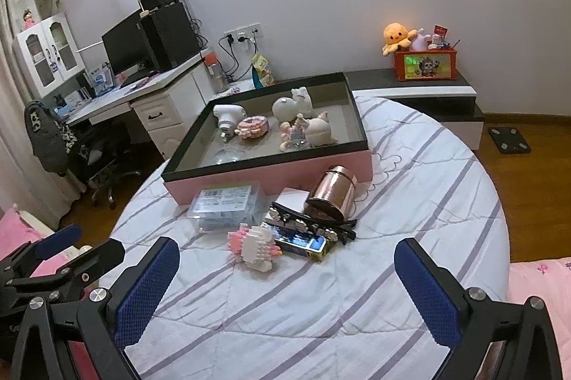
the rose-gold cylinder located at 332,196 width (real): 4 centimetres
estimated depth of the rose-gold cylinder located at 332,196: 26 centimetres
